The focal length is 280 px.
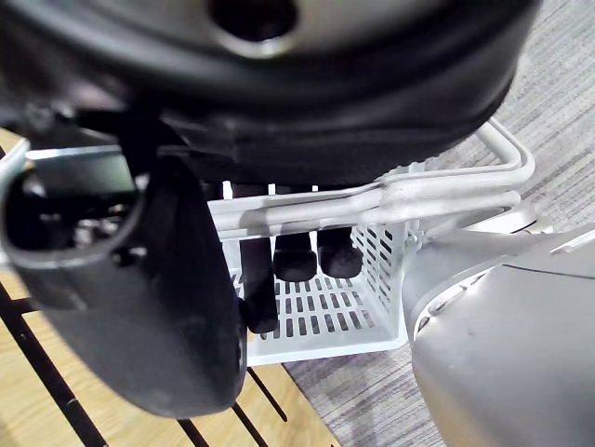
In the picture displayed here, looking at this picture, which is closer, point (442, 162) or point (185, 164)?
point (185, 164)

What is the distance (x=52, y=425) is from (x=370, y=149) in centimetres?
28.8

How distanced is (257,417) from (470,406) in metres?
0.35

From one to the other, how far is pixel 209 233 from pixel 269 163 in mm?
20

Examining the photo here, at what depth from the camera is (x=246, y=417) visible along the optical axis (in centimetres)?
36.3

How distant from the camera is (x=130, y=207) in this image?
45mm

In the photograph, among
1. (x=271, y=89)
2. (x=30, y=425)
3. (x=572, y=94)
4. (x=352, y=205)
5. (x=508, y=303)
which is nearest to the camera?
(x=271, y=89)

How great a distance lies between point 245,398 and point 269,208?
1.265 feet

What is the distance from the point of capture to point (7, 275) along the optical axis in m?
0.24

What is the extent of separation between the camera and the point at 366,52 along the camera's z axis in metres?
0.04

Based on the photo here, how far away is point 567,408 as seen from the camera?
0.269 feet

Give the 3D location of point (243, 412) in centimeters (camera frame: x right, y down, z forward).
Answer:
(-7.7, 23.9, 36.4)

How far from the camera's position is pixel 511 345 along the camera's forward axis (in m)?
0.10

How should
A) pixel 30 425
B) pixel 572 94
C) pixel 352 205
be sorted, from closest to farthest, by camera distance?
pixel 352 205 → pixel 30 425 → pixel 572 94

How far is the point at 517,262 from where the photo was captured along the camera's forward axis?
0.13 metres

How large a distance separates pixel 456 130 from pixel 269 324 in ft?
0.28

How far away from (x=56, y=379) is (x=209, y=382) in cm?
24.9

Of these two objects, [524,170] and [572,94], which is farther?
[572,94]

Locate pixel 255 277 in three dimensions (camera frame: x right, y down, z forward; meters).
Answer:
(-0.018, 0.019, 0.107)

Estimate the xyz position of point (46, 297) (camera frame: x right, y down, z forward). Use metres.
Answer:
(-0.040, 0.011, 0.044)

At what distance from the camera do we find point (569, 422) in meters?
0.08

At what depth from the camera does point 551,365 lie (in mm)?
92

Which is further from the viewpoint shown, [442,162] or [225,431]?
[442,162]
